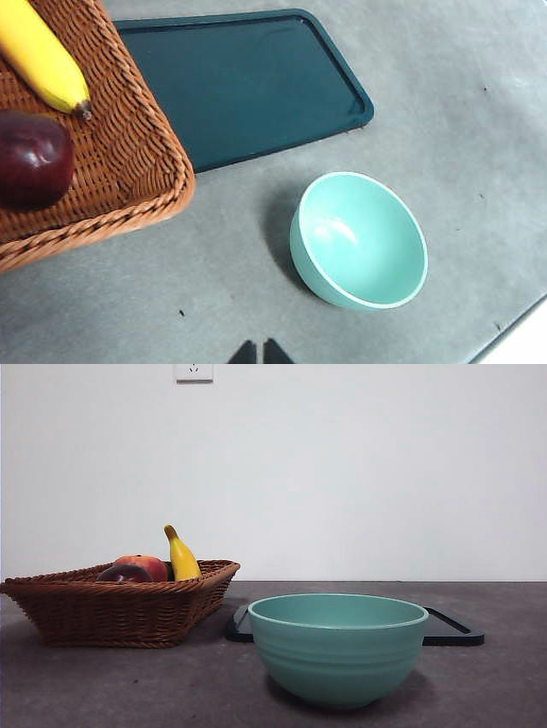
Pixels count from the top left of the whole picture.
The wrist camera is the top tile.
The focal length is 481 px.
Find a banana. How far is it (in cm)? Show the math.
Location: (28, 46)
Edges: (8, 60), (49, 28)
Size in the image = sqrt((49 - 8)**2 + (60 - 28)**2) = 52 px
Real size ~ 3.8 cm
Distance from the camera = focal length * real size / size in the image = 481 * 3.8 / 52 = 35.1 cm
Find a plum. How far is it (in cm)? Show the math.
Location: (19, 158)
Edges: (11, 210), (29, 112)
Size in the image = sqrt((29 - 11)**2 + (210 - 112)**2) = 100 px
Real size ~ 6.2 cm
Distance from the camera = focal length * real size / size in the image = 481 * 6.2 / 100 = 29.8 cm
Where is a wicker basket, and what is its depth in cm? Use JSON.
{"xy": [143, 142], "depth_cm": 35.0}
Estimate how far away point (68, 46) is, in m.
0.379
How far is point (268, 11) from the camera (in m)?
0.543
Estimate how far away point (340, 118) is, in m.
0.518
